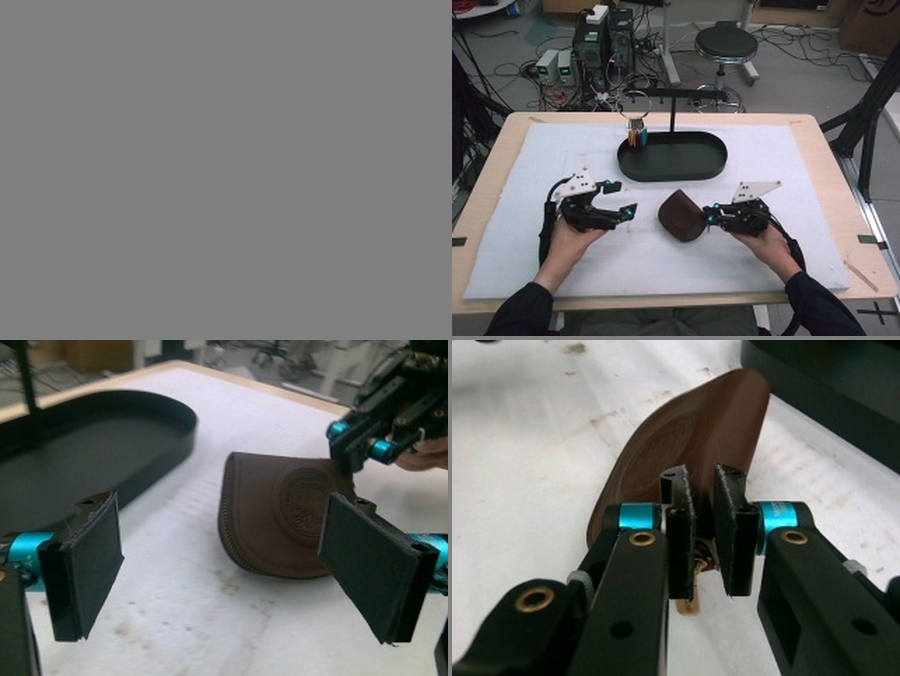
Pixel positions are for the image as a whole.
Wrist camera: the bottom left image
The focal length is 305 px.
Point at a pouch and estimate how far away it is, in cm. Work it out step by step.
Location: (275, 517)
Edge pixels: (276, 575), (291, 457)
Size in pixels = sqrt((291 - 276)^2 + (575 - 457)^2) = 119 px
True size ≈ 8.3 cm
Depth = focal length * true size / size in pixels = 305 * 8.3 / 119 = 21.3 cm
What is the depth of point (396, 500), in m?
0.318
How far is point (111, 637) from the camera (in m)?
0.174
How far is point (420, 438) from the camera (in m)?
0.208
